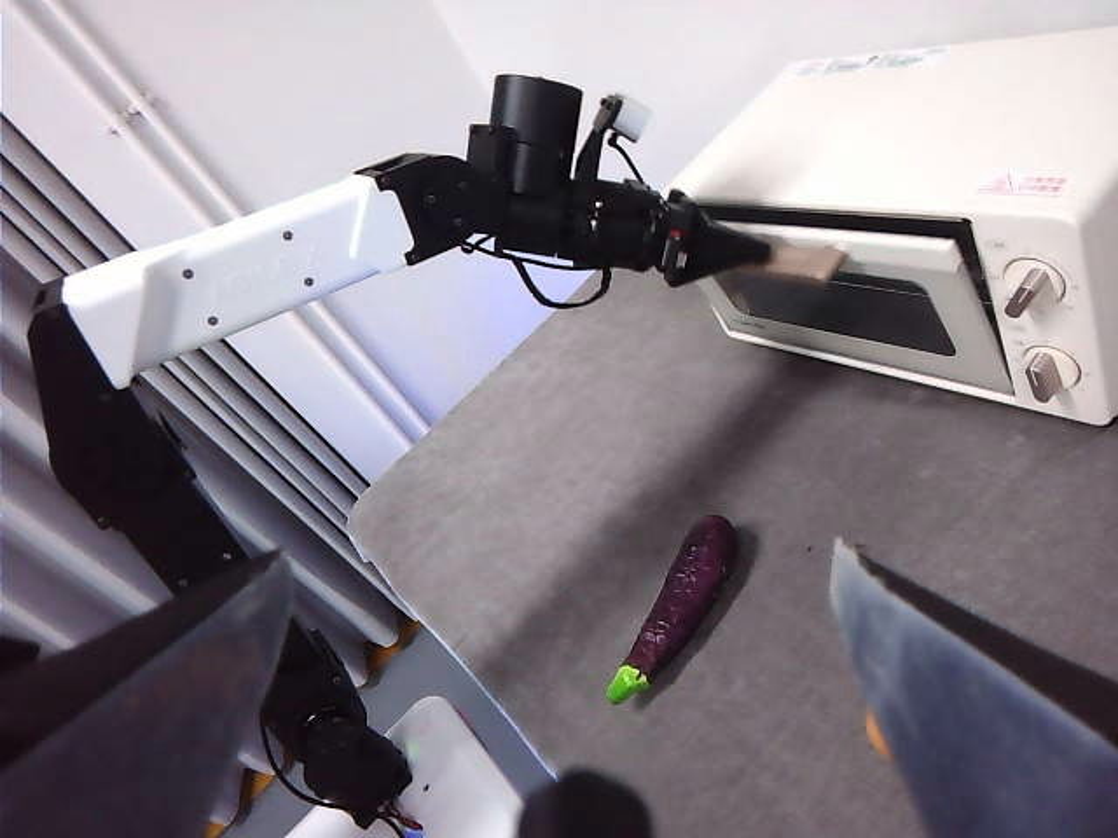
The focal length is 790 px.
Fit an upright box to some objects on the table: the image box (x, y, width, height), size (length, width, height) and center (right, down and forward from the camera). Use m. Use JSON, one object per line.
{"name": "purple eggplant", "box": [606, 515, 131, 189], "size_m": [0.161, 0.033, 0.038], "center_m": [0.095, 0.152, 0.607]}

